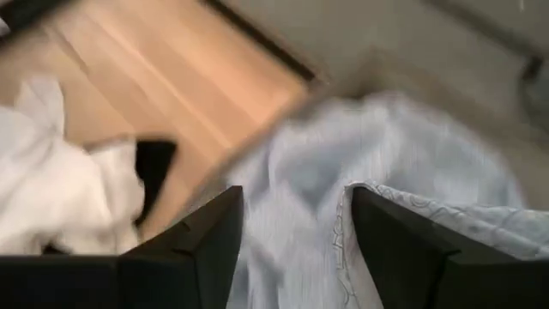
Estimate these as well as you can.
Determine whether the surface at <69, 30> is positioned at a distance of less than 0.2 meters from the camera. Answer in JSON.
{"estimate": false}
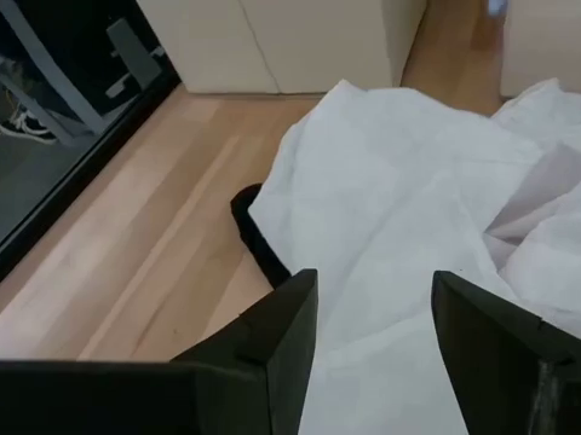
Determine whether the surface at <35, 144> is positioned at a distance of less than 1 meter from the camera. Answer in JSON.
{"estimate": false}
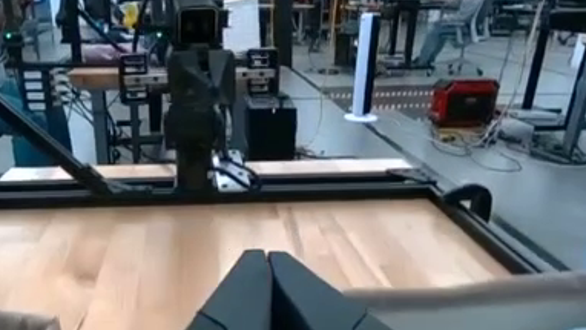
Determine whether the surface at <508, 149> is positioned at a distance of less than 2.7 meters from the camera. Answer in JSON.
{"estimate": false}
